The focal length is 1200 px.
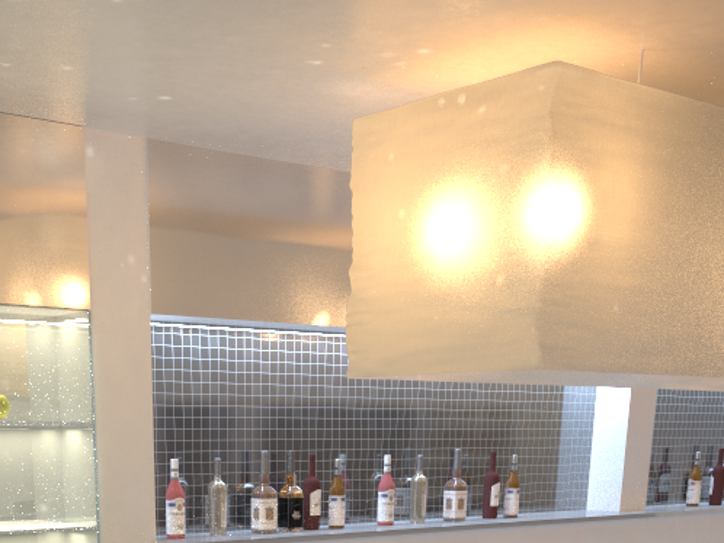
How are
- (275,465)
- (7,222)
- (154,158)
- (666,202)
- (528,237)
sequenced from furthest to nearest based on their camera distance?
(275,465) > (154,158) > (7,222) > (666,202) > (528,237)

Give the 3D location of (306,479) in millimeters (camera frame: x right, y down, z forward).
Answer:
(-129, 471, 3077)

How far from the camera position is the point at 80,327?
8.61 ft

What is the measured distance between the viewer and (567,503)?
153 inches

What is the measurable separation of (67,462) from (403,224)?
0.85 metres

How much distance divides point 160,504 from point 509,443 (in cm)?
123

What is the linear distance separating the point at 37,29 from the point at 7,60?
17cm

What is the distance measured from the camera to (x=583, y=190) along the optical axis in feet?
6.88

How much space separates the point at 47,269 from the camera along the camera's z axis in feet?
8.50

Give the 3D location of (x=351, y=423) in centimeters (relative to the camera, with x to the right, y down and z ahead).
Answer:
(-2, 36, 329)

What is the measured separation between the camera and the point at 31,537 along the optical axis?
8.15 feet

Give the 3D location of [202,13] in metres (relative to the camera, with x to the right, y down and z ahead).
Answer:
(-0.23, -0.34, 2.04)

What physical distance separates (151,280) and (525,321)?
3.32 ft

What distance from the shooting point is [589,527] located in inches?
142

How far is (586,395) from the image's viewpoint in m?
3.95

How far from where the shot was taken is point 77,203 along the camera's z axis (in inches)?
105

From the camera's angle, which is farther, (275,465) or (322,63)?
(275,465)

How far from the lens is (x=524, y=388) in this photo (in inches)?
148

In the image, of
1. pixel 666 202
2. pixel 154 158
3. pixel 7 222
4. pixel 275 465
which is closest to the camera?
pixel 666 202

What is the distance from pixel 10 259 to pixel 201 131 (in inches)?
18.5

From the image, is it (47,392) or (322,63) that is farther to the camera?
(47,392)

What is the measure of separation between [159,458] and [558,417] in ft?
4.75

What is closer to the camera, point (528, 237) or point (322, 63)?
point (528, 237)
